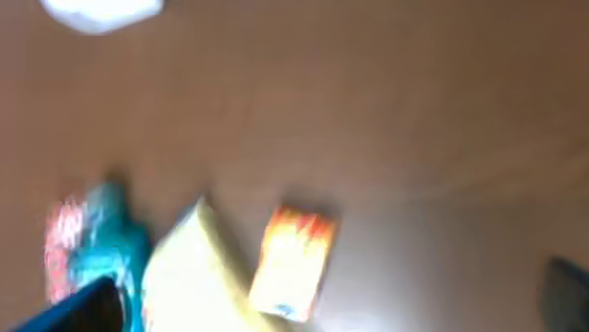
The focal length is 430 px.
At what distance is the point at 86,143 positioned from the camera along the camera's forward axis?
1.416 ft

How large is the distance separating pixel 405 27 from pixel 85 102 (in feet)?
1.024

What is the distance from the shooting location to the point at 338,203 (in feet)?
1.220

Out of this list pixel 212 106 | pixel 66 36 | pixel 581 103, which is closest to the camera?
pixel 581 103

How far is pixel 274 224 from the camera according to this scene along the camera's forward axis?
36.0 cm

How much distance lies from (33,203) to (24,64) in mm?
141

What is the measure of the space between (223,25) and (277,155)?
128mm

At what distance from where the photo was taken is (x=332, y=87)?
1.199 ft

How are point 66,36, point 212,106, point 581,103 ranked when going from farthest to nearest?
point 66,36 → point 212,106 → point 581,103

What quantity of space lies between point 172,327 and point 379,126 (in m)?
0.249

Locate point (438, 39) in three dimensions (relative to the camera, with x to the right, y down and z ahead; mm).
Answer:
(118, -104, 340)

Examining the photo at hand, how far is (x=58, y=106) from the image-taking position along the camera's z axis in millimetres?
437

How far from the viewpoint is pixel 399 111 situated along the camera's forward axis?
352 millimetres

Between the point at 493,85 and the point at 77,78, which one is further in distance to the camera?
the point at 77,78

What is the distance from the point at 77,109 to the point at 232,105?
163mm

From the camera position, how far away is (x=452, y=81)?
0.340m

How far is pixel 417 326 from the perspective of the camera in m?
0.362

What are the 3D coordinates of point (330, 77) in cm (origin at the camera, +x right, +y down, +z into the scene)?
(3.1, -7.6, 36.5)

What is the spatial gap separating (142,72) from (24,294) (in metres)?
0.263

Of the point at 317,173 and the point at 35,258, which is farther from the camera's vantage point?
the point at 35,258

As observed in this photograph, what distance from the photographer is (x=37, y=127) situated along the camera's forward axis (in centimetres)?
44.5

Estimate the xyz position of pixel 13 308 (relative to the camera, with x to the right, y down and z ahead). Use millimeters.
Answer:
(-290, 147, 467)

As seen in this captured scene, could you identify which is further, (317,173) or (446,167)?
(317,173)
